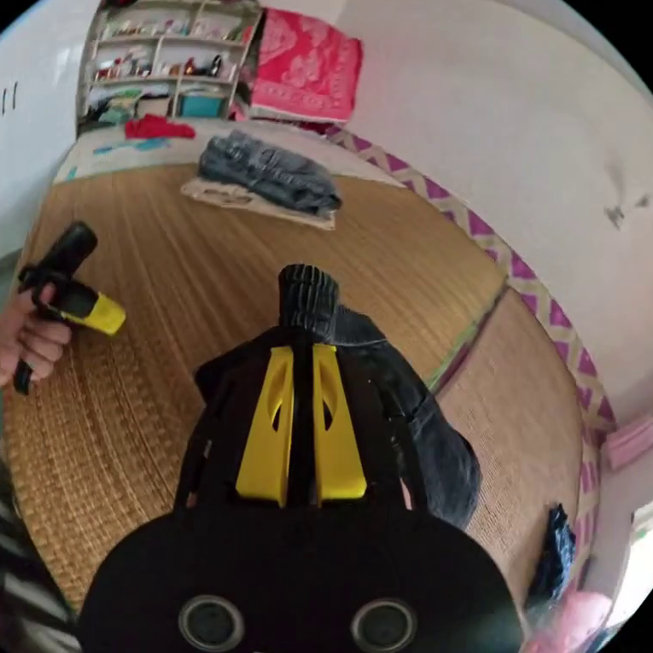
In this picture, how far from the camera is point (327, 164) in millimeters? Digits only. 1170
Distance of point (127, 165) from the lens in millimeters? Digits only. 522
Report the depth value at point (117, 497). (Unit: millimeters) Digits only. 142
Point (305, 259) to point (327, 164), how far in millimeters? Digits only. 1010
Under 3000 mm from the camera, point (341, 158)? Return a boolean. True
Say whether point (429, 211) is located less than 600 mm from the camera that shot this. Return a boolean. False
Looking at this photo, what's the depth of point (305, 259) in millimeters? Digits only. 495
